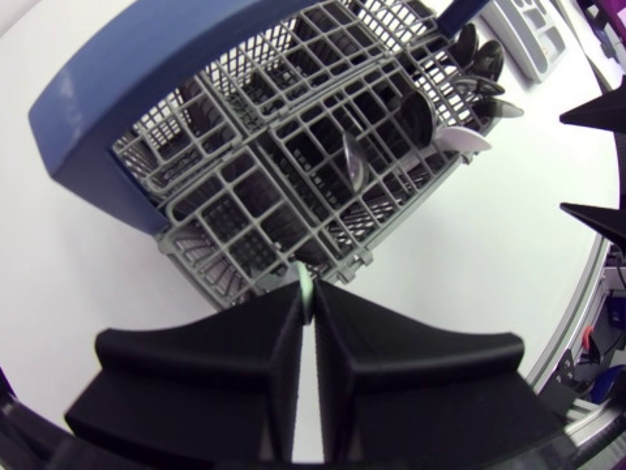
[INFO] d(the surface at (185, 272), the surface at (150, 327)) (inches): 6
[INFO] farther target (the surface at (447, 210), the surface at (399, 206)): surface at (447, 210)
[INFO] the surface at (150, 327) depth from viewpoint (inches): 9
